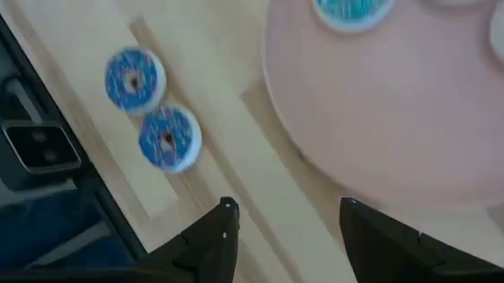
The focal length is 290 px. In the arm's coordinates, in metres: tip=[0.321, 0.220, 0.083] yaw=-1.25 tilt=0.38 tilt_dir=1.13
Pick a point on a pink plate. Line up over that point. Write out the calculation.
Pink plate: at (408, 115)
Spot straight below the gripper: (315, 173)
Gap right in the image ≈ 0.056 m
Gap up in the image ≈ 0.039 m
Image right, in the arm's axes = (cos(yaw), sin(yaw)) = (cos(-1.25), sin(-1.25)) = (0.315, -0.949)
Image up, in the arm's axes = (-sin(yaw), cos(yaw)) = (0.949, 0.315)
Move = gap right × image right + gap up × image up = 0.056 × (0.315, -0.949) + 0.039 × (0.949, 0.315) = (0.055, -0.041) m
Goal = tip + move = (0.321, 0.220) + (0.055, -0.041) = (0.376, 0.179) m
Distance to move = √(0.055² + (-0.041)²) = 0.069 m
Already lined up (within 0.02 m)? 0.069 ≥ 0.02, so no
